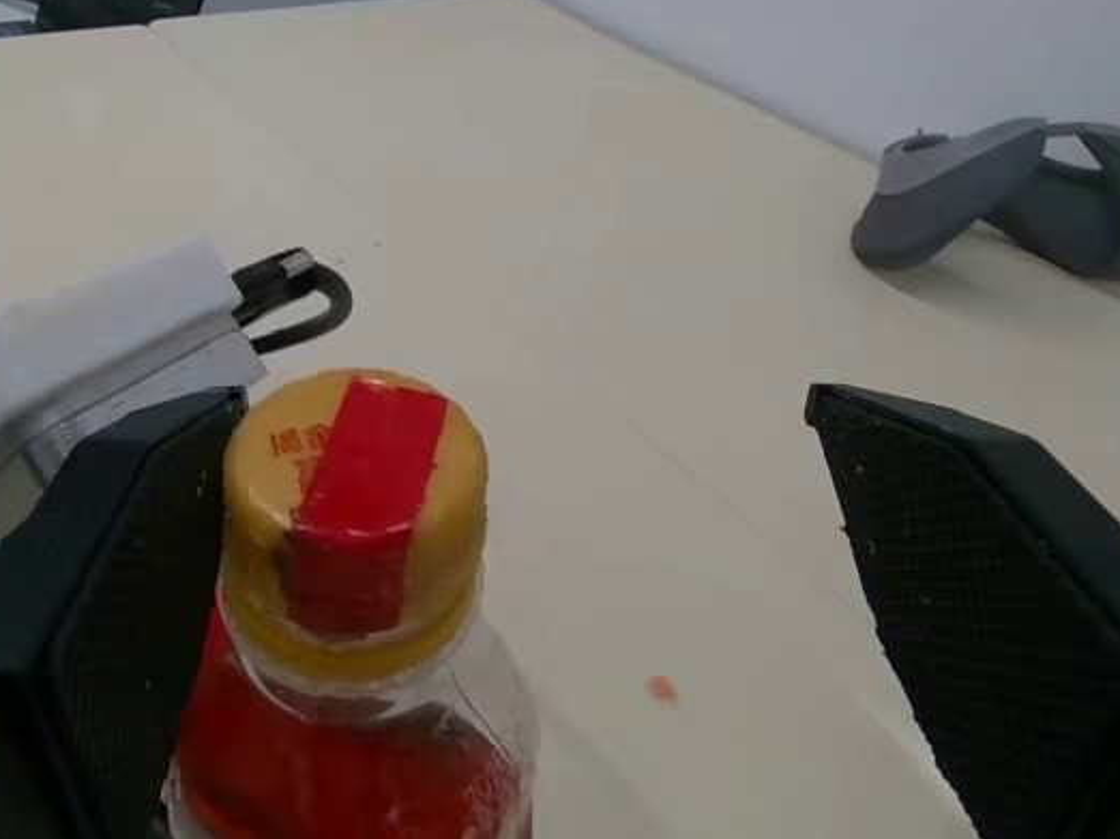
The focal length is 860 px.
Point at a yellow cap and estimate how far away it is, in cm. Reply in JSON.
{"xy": [357, 470], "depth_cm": 8.8}
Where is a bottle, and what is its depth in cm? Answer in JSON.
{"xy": [357, 717], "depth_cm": 9.5}
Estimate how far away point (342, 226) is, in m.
0.457
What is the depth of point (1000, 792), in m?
0.069
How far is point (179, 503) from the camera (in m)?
0.078
